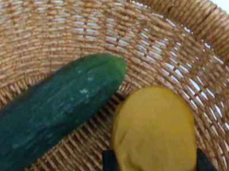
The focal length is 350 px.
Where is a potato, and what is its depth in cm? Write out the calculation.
Pixel: (154, 149)
Endpoints: (115, 153), (196, 153)
Size in pixels = 196 - 115 = 81 px
Real size ≈ 4.2 cm
Distance from the camera = focal length * real size / size in pixels = 350 * 4.2 / 81 = 18.1 cm
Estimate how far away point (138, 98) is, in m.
0.198
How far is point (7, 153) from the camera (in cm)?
20.1
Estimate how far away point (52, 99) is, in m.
0.213
